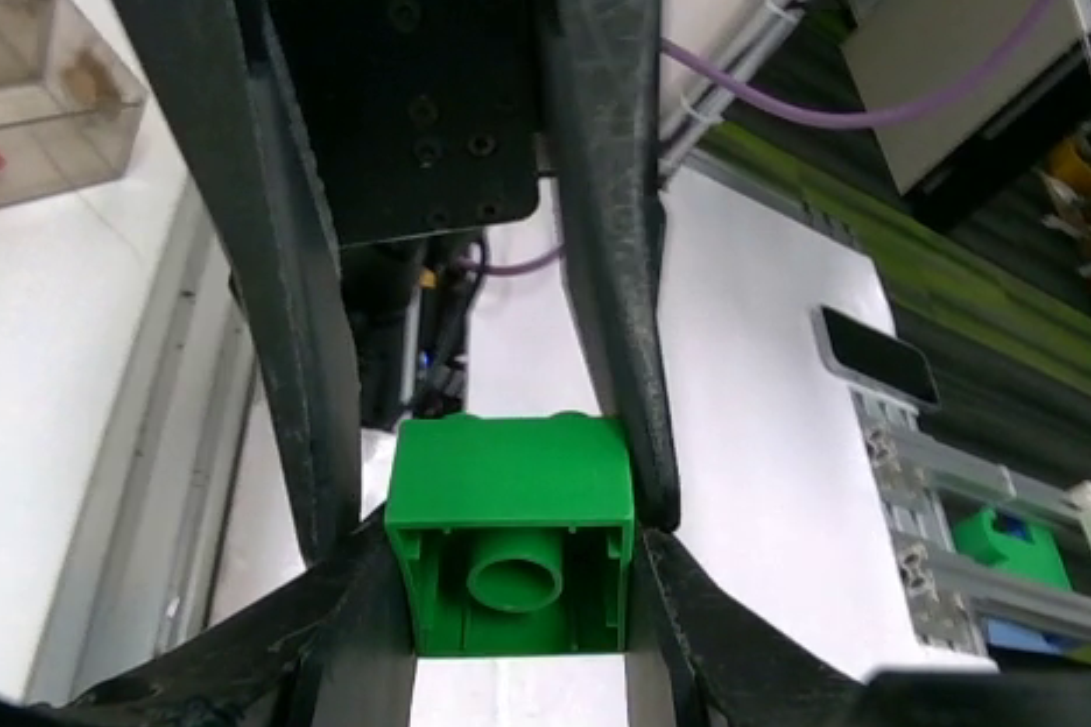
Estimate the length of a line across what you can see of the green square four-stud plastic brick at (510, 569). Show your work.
Physical span: about 3.5 cm
Opposite edges: (507, 419), (512, 654)
Span in the image = sqrt((512 - 507)^2 + (654 - 419)^2) = 235 px
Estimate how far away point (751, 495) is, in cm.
68.4
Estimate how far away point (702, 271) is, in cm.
81.1
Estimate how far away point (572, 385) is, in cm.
64.4
